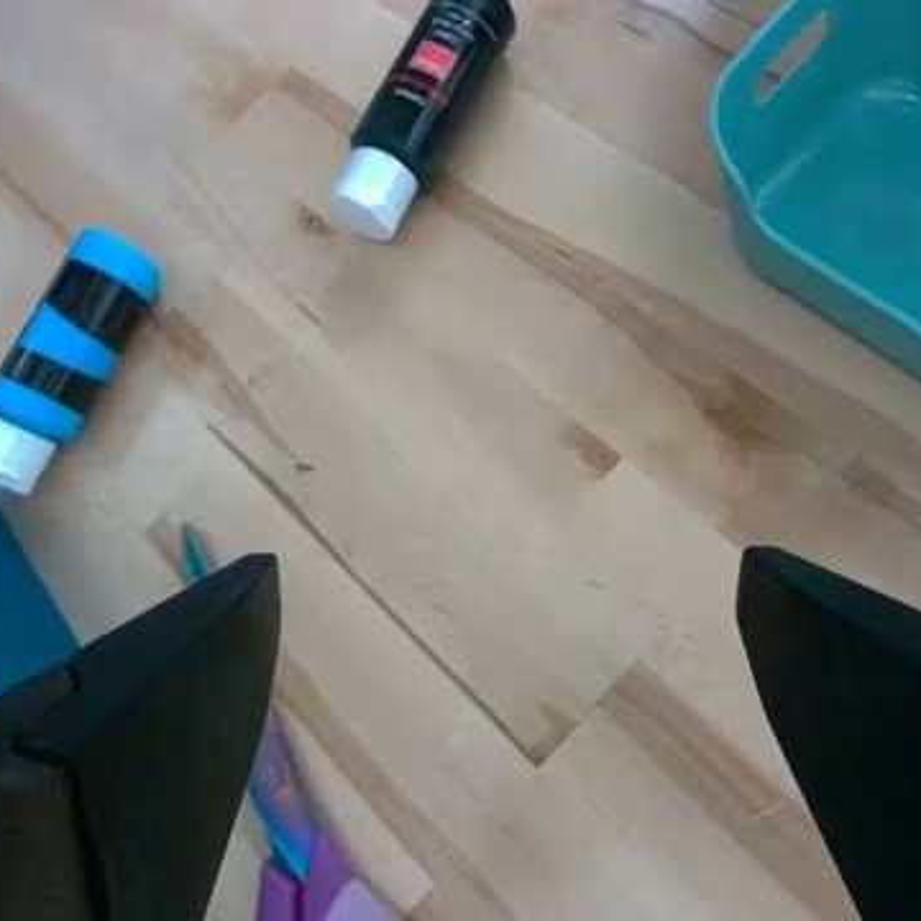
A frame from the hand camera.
Turning the photo upside down by flipping it top to bottom, on which side would the blue paint bottle @ (x=52, y=379) appear, left or right?
=> left
Suppose the lens faces south horizontally: is the blue paint bottle @ (x=52, y=379) more to the east or west of the image centre?
=> east
